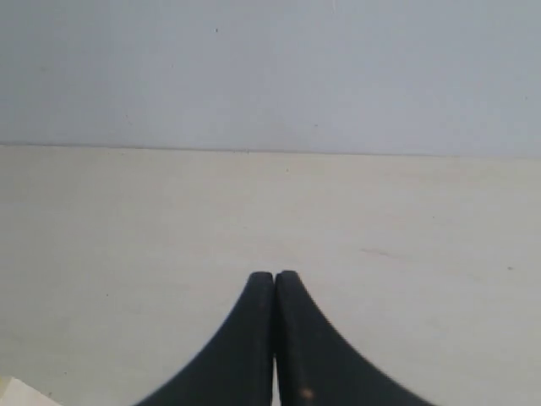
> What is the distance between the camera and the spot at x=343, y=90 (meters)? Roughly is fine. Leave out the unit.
0.44
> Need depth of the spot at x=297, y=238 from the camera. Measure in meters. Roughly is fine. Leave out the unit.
0.44
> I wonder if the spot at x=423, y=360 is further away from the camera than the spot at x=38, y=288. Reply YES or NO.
NO
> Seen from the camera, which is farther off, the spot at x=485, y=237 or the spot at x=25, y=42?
spot at x=25, y=42
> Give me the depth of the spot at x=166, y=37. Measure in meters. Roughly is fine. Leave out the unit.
0.44
